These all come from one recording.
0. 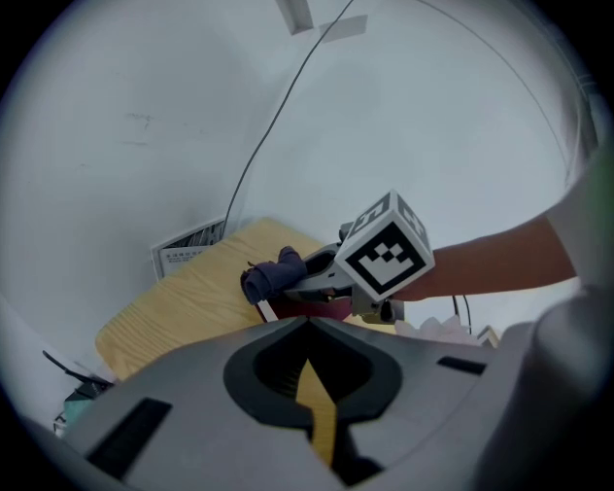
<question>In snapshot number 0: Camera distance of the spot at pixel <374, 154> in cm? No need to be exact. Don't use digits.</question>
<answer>Forty-five centimetres.</answer>
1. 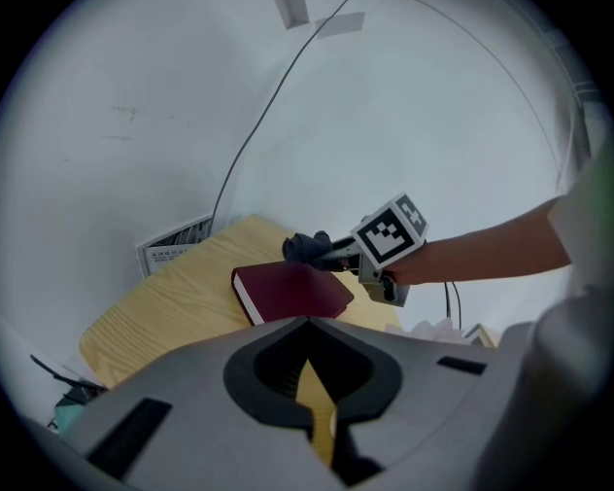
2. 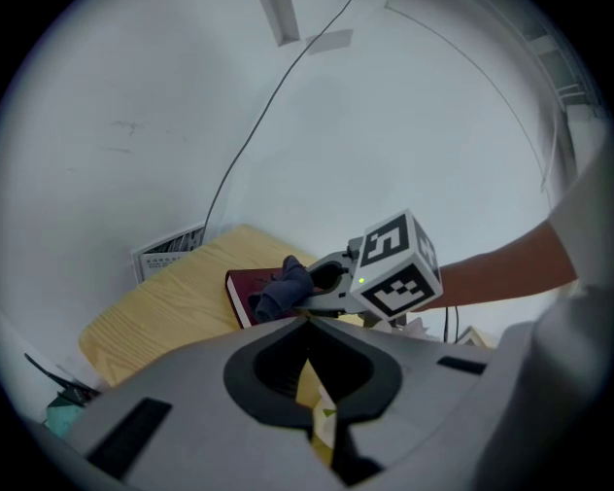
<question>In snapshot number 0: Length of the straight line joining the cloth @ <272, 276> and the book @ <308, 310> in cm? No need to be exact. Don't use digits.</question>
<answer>Nine centimetres.</answer>
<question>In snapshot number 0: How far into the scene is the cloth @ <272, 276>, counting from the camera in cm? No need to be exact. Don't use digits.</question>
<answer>Eighteen centimetres.</answer>
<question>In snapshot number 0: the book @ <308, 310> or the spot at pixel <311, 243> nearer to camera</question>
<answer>The book @ <308, 310>.</answer>
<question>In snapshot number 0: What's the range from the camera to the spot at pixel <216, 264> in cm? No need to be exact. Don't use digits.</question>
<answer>Twenty-eight centimetres.</answer>
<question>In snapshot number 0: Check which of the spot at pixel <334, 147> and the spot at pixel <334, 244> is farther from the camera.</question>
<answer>The spot at pixel <334, 147>.</answer>
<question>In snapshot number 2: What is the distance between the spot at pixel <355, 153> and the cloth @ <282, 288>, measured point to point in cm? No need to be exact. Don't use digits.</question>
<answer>Fifty-five centimetres.</answer>
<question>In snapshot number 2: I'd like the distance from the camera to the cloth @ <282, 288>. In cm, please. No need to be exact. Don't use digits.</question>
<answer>Eighteen centimetres.</answer>
